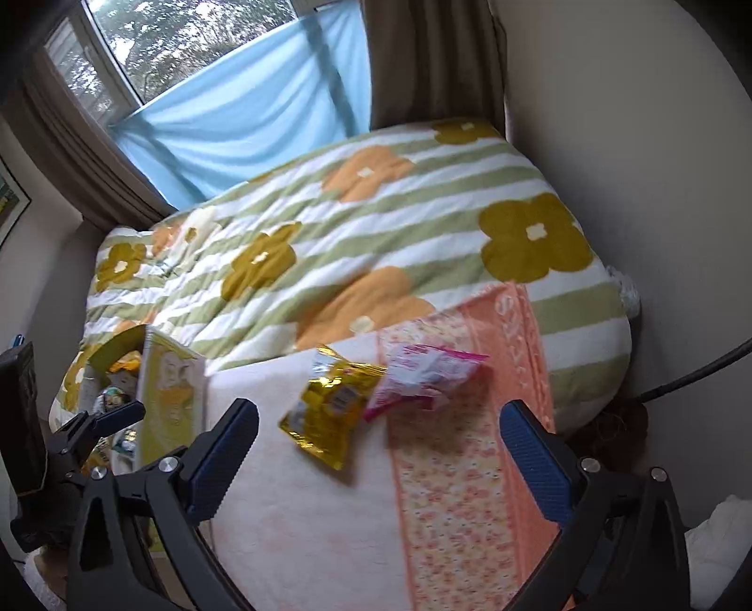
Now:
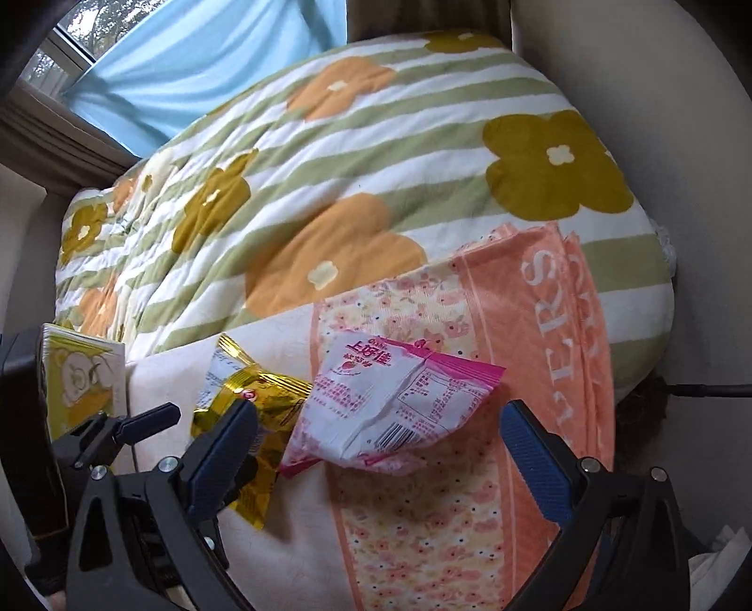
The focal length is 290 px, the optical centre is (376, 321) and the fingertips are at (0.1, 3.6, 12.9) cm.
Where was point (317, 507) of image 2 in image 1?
[379, 451]
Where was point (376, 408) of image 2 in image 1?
[425, 367]
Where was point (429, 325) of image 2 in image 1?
[446, 339]
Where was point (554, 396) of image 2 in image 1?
[517, 370]
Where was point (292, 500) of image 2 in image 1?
[361, 448]
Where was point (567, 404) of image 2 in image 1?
[523, 370]
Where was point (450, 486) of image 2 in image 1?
[463, 426]
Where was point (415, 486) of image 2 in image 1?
[441, 427]
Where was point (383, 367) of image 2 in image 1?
[425, 354]
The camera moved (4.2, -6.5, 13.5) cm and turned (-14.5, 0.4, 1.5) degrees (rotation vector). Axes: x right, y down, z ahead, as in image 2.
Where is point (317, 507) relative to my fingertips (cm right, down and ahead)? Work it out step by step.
In image 1: (379, 451)
Lens distortion: too large to triangulate
Depth ≈ 16.1 cm
Right of the camera ≈ -3.9 cm
Down from the camera ≈ 12.3 cm
From the fingertips = (right, down, depth) − fingertips = (-3.9, 12.3, 16.1) − (0.1, 3.6, 12.9) = (-4.0, 8.7, 3.2) cm
Would closing now pinch that exact spot? no
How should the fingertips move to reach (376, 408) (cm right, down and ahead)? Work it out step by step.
In image 1: (425, 367)
Lens distortion: small
Corrected for the turn = (425, 367) rotated by (14.5, -0.4, -1.5) degrees = (423, 292)
Disparity in y = 292 − 408 = -116 px
Pixels from centre = 292 − 321 = -29 px
Depth = (focal length × move down − pixels from centre × move ahead) / disparity = (290 × (-6.5) − (-29) × 13.5) / (-116) = (-1885 − (-391.5)) / (-116) = -1493.5 / (-116) = 12.9 cm
Right of the camera = (x − centre x) × depth / focal length = (376 − 376) × 12.9 / 290 = 0.0 cm
Down from the camera = (y − centre y) × depth / focal length = (408 − 321) × 12.9 / 290 = 3.9 cm
From the fingertips = (right, down, depth) − fingertips = (0.0, 3.9, 12.9) − (0.1, 3.6, 12.9) = (-0.1, 0.3, 0.0) cm
Would closing now pinch that exact spot? yes
